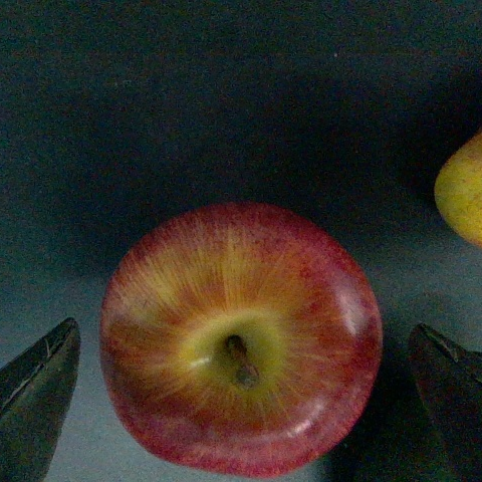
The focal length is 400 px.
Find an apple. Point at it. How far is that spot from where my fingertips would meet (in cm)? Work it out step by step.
Where the fingertips would meet: pixel (242, 335), depth ≈ 10.0 cm
Apple: pixel (241, 340), depth ≈ 9.5 cm
Forward = object depth − fingertip depth = 9.5 − 10.0 = -0.5 cm
Right of the fingertips ≈ -0.1 cm
Down from the fingertips ≈ 0.0 cm
Total distance = √(forward² + right² + down²) = √((-0.5)² + (-0.1)² + 0.0²) = 0.5 cm
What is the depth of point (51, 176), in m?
0.16
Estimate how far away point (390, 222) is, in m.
0.16
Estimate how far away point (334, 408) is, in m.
0.09
